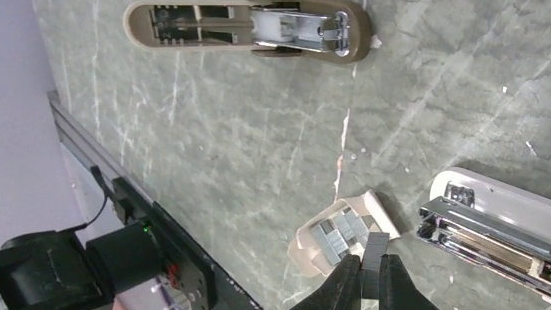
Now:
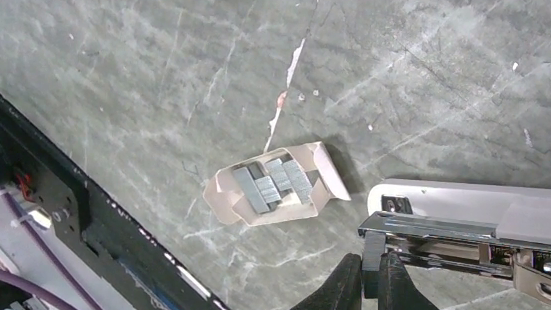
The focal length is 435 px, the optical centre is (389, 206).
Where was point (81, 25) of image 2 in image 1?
[207, 138]
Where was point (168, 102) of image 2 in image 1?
[263, 183]
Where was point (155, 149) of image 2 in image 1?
[257, 225]
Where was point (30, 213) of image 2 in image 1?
[176, 301]
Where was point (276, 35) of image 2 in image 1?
[330, 111]
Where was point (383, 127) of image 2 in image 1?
[416, 167]
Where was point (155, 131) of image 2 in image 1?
[256, 210]
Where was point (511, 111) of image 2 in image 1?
[511, 128]
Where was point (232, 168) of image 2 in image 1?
[309, 226]
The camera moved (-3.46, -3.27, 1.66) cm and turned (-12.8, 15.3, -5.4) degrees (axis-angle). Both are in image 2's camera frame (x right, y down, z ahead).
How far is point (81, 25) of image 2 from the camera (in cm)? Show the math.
Match in image 1: (207, 138)
Lens distortion: small
Corrected for the turn = (207, 138) rotated by (12.8, -15.3, 5.4) degrees = (42, -18)
Shift in y = -18 − 25 = -43 px
Pixels from centre = -18 − 206 = -224 px
Depth = (focal length × move down − pixels from centre × move ahead) / shift = (435 × (-3.27) − (-224) × 1.66) / (-43) = (-1422.45 − (-371.84)) / (-43) = -1050.61 / (-43) = 24.4 cm
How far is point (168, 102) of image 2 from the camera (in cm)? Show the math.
Match in image 1: (263, 183)
Lens distortion: small
Corrected for the turn = (263, 183) rotated by (12.8, -15.3, 5.4) degrees = (122, 52)
Shift in y = 52 − 102 = -50 px
Pixels from centre = 52 − 206 = -154 px
Depth = (focal length × move down − pixels from centre × move ahead) / shift = (435 × (-3.27) − (-154) × 1.66) / (-50) = (-1422.45 − (-255.64)) / (-50) = -1166.81 / (-50) = 23.3 cm
